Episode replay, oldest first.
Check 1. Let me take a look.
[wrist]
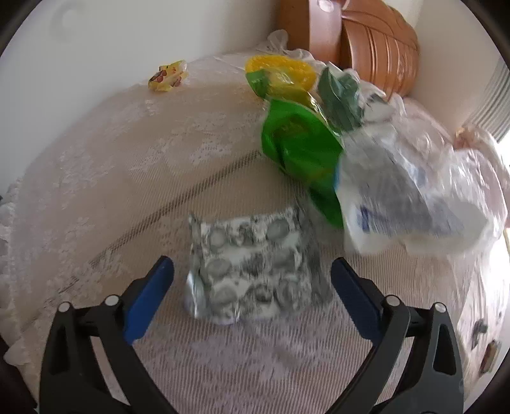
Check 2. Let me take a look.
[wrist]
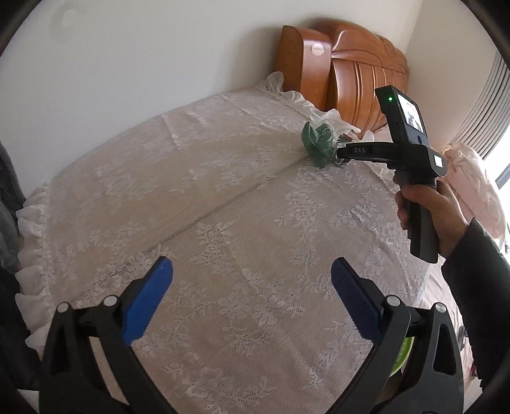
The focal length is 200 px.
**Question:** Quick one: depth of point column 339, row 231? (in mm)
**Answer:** 247 millimeters

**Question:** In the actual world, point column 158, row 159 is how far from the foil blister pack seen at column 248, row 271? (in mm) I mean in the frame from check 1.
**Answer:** 128 millimeters

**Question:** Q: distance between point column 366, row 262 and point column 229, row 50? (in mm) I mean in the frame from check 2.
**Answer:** 504 millimeters

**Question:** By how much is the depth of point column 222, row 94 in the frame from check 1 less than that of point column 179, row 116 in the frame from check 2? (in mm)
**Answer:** 145 millimeters

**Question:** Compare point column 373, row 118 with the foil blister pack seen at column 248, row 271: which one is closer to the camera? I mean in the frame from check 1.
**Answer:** the foil blister pack seen at column 248, row 271

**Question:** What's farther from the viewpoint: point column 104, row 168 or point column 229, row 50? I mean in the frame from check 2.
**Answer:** point column 229, row 50

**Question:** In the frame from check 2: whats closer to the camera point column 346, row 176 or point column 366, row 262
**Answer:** point column 366, row 262

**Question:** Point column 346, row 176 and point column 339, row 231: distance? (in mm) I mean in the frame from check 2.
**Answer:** 112 millimeters

